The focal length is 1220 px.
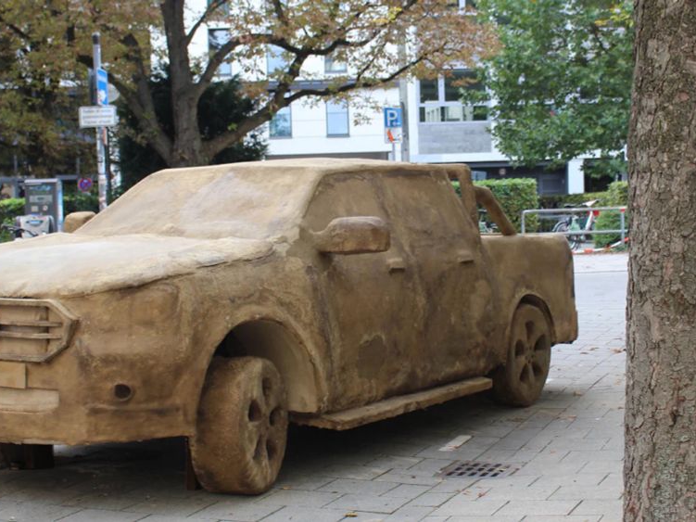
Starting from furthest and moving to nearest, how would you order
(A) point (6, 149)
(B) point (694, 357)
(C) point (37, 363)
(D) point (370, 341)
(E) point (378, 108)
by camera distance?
(A) point (6, 149) → (E) point (378, 108) → (D) point (370, 341) → (C) point (37, 363) → (B) point (694, 357)

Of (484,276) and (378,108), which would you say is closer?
(484,276)

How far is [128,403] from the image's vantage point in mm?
5547

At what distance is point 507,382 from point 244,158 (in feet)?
52.5

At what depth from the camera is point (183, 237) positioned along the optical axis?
261 inches

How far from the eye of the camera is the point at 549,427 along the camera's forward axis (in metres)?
7.80

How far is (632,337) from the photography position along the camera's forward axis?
3.94m

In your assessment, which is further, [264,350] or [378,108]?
[378,108]

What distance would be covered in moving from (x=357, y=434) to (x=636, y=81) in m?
4.21

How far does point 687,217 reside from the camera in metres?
3.78

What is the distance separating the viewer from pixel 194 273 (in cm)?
573

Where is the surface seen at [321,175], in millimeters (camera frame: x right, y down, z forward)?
(-153, -485, 6963)

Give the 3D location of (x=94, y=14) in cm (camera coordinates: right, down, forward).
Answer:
(-429, -416, 2059)

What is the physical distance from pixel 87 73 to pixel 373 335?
1461cm

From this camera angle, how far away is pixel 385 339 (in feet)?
22.5

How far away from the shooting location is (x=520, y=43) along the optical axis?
125ft

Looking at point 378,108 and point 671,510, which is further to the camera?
point 378,108

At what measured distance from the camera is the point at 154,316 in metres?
5.54

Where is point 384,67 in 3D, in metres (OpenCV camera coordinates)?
(0.71, -3.82, 24.21)

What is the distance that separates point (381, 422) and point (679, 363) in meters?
4.33

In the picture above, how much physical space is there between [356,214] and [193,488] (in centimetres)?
186

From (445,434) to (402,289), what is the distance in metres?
1.13

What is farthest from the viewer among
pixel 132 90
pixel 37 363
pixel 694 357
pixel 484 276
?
pixel 132 90
